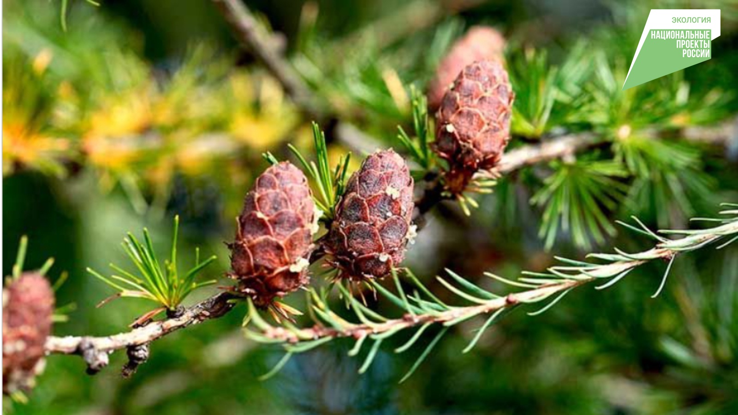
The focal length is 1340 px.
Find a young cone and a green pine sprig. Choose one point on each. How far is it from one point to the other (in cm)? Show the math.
Young cone: at (275, 235), depth ≈ 27.5 cm
Green pine sprig: at (155, 273), depth ≈ 28.5 cm
Offset across the image ≈ 2.7 cm
Depth offset = 28.5 - 27.5 = 1.0 cm
Straight-line distance = √(offset across the image² + depth offset²) = √(2.7² + 1.0²) = 2.9 cm
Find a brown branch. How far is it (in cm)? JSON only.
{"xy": [223, 305], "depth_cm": 27.9}
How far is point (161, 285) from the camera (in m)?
0.28
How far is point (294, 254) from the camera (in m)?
0.28
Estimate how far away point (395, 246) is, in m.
0.29
